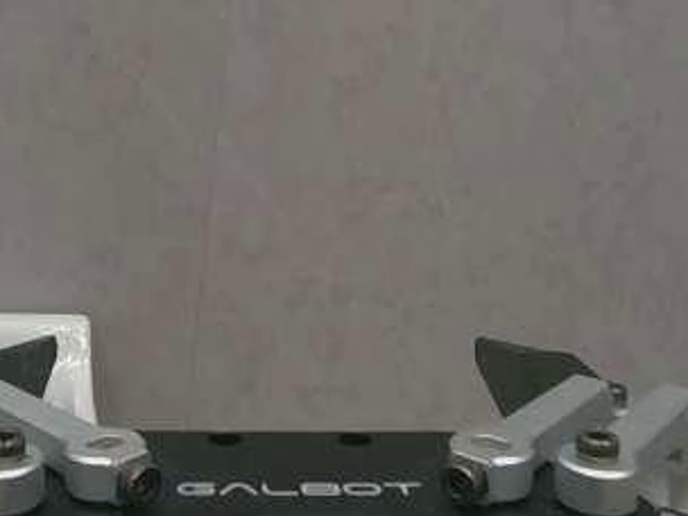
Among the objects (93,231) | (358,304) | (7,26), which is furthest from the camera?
(358,304)

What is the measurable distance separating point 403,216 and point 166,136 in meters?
0.189

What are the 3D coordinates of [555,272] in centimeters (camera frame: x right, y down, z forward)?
(16.4, 0.9, 72.8)

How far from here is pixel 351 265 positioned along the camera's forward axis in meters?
0.670

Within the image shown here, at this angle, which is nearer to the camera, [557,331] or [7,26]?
[7,26]

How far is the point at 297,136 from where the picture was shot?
2.033 feet

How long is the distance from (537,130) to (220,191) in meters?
0.245

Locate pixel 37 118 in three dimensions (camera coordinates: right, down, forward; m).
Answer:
(-0.201, -0.090, 0.552)

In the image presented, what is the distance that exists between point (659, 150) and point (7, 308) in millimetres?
508

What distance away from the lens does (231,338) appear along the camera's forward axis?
0.659 meters

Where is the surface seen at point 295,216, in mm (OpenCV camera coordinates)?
(-36, -31, 640)

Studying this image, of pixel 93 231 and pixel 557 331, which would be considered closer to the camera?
pixel 93 231

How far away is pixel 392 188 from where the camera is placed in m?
0.657

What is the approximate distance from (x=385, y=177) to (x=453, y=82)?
0.277ft

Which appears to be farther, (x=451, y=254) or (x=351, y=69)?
(x=451, y=254)

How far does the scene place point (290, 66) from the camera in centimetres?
60.0

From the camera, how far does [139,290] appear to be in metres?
0.620

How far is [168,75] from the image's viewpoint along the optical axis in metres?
0.573

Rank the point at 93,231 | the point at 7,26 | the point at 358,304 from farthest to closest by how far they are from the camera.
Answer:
the point at 358,304 > the point at 93,231 > the point at 7,26

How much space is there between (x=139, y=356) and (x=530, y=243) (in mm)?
312

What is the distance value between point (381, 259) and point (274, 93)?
0.503ft

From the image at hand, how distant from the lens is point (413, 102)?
2.097 feet

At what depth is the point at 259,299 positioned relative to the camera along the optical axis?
0.655 metres
